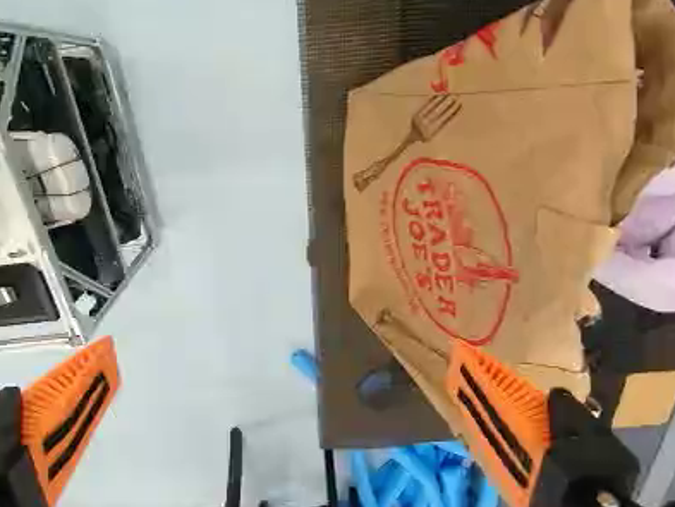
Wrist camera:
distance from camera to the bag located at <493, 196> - 32.9 centimetres.
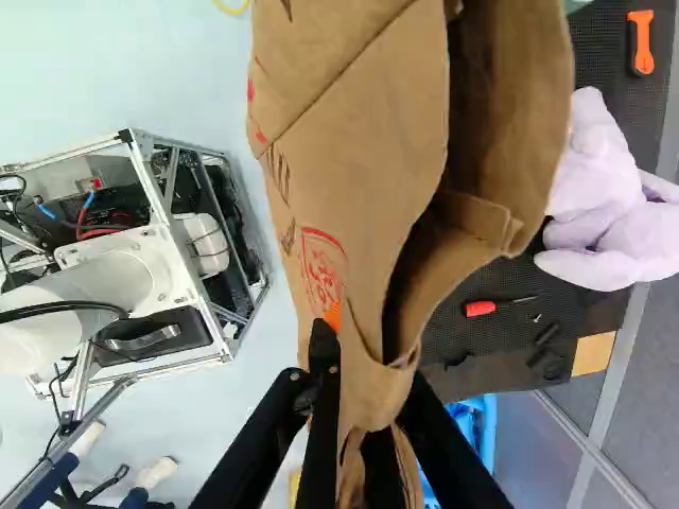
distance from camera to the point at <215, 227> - 69.4 centimetres.
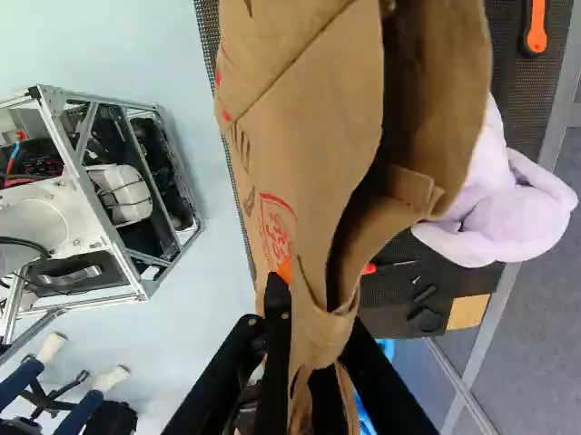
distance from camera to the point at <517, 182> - 31.7 centimetres.
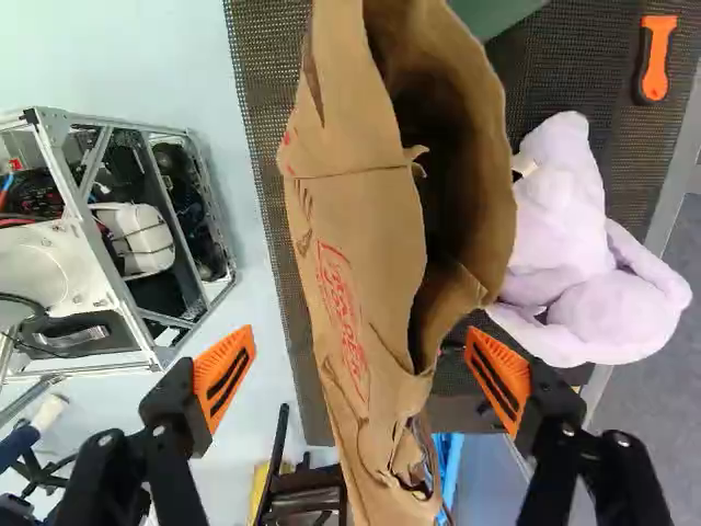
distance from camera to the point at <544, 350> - 31.8 centimetres.
